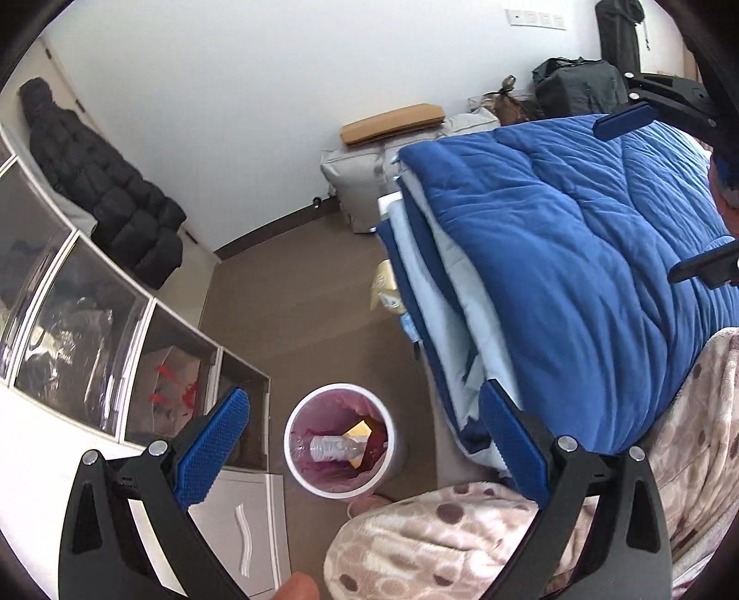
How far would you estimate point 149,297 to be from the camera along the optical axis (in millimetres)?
571

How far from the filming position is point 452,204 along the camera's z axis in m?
0.316

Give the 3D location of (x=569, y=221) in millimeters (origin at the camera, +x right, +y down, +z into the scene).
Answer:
(231, -99, 250)

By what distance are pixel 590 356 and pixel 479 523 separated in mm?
173

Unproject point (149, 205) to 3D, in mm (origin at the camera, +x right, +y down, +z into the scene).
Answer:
(-957, -460, 920)

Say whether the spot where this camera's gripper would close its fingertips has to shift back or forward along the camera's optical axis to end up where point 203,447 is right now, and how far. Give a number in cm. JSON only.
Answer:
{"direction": "back", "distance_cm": 6.0}

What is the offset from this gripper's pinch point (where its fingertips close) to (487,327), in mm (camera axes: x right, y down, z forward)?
(105, -19, 100)

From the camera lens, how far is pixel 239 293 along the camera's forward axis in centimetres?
137.3

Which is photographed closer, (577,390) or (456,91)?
(577,390)

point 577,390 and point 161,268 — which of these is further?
point 161,268

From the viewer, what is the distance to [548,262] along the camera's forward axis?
216 millimetres

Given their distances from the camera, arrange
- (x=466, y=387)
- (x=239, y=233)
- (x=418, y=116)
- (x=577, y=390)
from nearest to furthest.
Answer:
(x=577, y=390), (x=466, y=387), (x=418, y=116), (x=239, y=233)

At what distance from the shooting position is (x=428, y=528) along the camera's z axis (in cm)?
18.9

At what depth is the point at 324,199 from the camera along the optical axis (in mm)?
1378

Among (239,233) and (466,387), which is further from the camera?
(239,233)

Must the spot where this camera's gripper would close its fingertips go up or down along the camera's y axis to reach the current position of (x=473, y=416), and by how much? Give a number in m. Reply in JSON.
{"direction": "down", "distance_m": 0.072}

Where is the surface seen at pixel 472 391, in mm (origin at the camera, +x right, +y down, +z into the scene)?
(120, 93, 295)

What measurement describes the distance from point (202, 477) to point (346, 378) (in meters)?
0.884

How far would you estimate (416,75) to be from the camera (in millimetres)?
862

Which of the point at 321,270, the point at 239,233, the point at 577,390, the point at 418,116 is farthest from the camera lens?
the point at 239,233

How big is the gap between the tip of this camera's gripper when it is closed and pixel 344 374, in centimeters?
83.6

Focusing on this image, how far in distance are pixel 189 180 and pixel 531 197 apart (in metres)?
1.467

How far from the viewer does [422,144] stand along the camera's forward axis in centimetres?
39.2

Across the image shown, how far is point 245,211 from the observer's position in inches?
53.83

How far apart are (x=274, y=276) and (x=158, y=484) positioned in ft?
4.505

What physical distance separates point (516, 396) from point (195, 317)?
4.986 ft

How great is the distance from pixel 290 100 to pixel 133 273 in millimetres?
956
